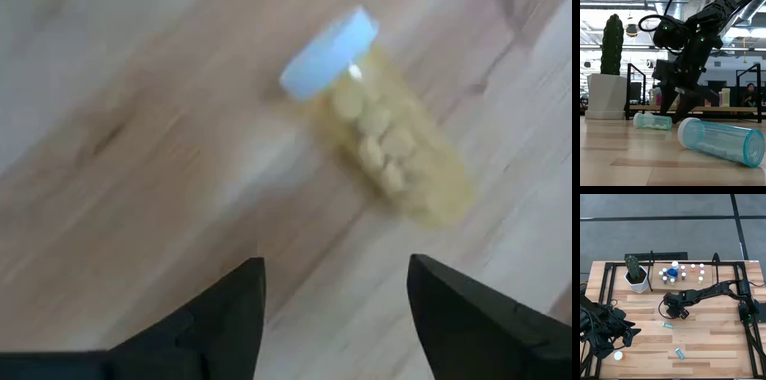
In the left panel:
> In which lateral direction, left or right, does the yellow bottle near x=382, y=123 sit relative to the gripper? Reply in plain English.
For the yellow bottle near x=382, y=123, it's right.
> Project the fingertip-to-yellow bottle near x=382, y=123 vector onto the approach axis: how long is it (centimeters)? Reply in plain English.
Roughly 2.0cm.
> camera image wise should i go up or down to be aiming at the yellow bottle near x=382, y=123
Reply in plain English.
Up, in its own frame.
